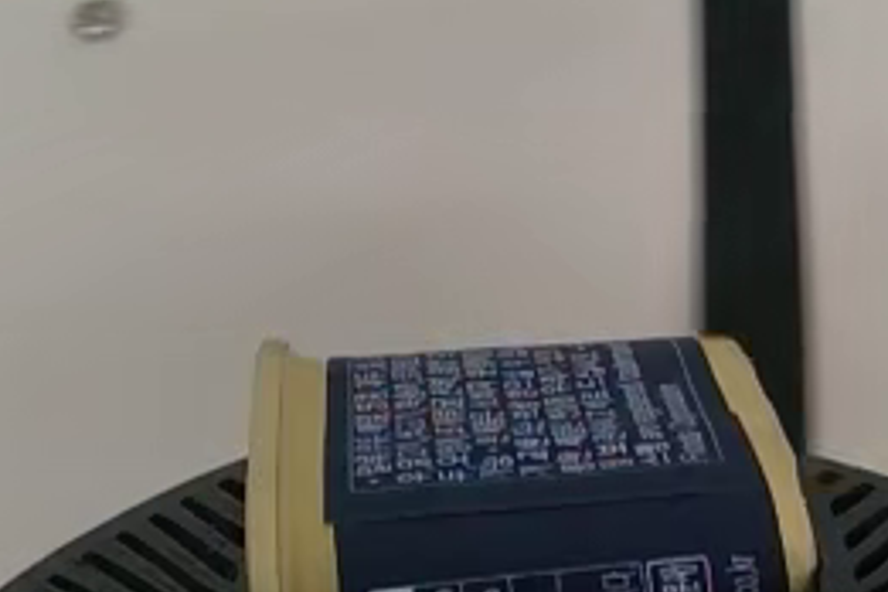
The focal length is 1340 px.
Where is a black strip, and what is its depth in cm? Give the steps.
Position in the image: (753, 188)
Edge pixels: (701, 175), (796, 174)
Size in the image = √((796 − 701)² + (175 − 174)²) = 95 px
Real size ≈ 2.2 cm
Depth = focal length × real size / size in the image = 1340 × 2.2 / 95 = 31.0 cm
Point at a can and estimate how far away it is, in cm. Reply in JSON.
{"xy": [532, 559], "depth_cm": 10.3}
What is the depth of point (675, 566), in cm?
10.5
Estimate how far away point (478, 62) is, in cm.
33.6
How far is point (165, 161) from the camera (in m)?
0.340
